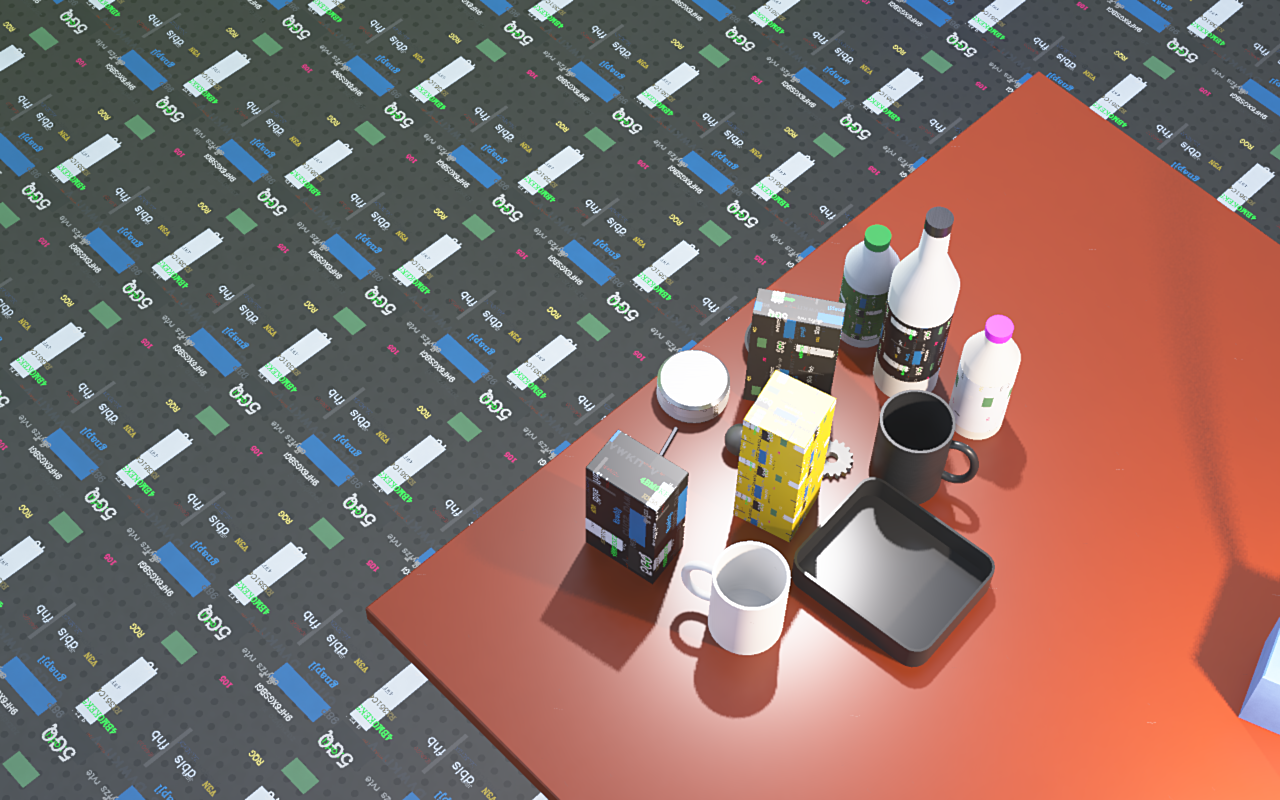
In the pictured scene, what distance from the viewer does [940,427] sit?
8.000 ft

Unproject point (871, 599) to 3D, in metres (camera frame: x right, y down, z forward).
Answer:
(0.256, 0.221, 2.392)

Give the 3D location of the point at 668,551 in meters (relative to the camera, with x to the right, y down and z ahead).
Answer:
(0.031, 0.167, 2.385)

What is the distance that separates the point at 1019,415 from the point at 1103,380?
0.382 feet

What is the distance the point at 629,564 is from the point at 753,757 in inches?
10.25

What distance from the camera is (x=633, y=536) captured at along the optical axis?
7.682ft

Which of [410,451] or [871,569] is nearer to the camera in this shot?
[871,569]

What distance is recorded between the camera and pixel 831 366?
2.444 m

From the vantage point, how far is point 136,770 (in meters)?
3.053

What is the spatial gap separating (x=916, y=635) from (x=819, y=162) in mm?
1473

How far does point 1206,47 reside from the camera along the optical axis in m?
3.848

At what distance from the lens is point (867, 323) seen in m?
2.539

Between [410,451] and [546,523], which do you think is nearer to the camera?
[546,523]

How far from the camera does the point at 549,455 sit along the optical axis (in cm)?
335.3

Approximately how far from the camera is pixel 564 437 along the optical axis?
11.062 ft

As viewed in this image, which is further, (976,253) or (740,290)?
(740,290)

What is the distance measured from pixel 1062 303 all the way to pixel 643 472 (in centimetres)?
63.8
